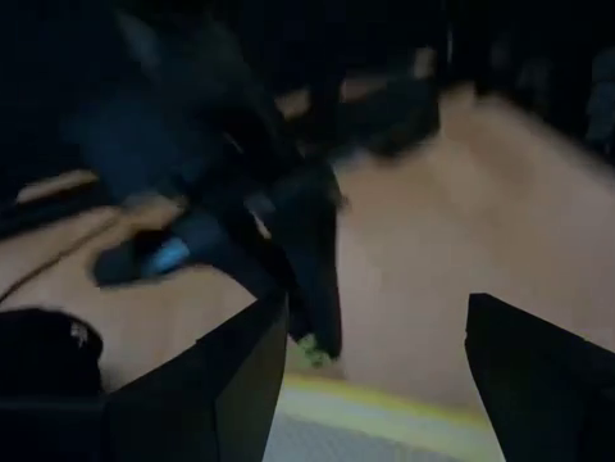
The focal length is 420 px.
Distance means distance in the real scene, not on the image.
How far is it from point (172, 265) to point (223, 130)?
86 millimetres

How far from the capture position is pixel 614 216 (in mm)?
292

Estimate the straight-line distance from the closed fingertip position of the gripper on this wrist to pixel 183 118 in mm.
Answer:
96

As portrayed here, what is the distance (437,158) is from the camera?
16.78 inches

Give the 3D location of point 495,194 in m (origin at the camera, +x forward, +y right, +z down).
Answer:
(0.353, 0.163, -0.032)

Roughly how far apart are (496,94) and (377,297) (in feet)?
1.13

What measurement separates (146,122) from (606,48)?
0.61 metres

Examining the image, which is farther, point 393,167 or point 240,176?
point 393,167

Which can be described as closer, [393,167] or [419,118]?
[419,118]

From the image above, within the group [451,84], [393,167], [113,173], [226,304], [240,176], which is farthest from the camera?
[451,84]

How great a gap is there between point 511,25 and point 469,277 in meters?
0.38

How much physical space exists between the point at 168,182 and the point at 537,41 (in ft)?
1.77

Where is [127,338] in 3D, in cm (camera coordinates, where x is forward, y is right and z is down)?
(34.9, -14.9, 8.9)

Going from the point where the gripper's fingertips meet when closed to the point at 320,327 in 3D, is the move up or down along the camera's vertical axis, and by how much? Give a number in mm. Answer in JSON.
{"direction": "down", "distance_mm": 28}

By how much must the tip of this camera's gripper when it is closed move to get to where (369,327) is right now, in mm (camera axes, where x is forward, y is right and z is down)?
(174, 27, 46)

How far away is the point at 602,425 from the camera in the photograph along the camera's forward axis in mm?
54

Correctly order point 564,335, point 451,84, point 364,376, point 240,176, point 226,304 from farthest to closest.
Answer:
point 451,84
point 226,304
point 364,376
point 240,176
point 564,335

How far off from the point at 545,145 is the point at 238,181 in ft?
1.08

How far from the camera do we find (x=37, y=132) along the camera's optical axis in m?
1.18

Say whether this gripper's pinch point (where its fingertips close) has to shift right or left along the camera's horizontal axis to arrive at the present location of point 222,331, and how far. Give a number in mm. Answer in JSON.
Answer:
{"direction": "left", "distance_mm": 32}

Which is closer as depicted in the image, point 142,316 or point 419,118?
point 419,118

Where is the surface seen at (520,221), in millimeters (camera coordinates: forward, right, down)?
(317, 168, -8)

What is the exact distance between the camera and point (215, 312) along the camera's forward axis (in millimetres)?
341

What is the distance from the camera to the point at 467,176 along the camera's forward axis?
386 mm

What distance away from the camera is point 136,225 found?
509 mm

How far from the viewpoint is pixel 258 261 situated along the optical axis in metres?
0.20

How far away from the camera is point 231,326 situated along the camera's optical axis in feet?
0.27
